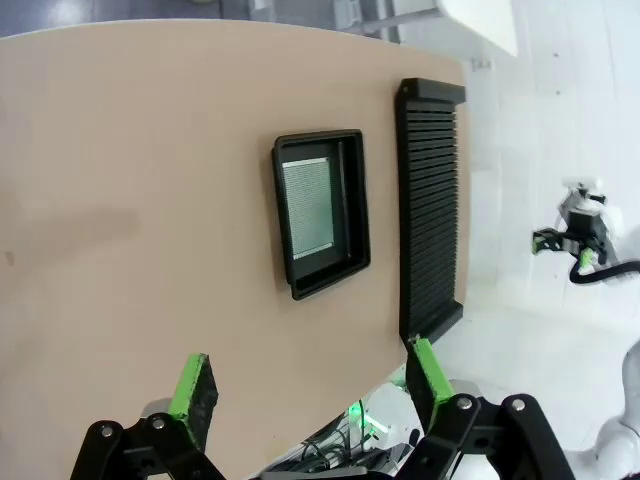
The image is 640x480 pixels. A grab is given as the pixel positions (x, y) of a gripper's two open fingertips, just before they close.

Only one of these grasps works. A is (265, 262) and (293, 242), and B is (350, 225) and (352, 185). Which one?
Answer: A

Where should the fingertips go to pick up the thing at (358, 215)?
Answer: [[298, 305], [310, 258]]

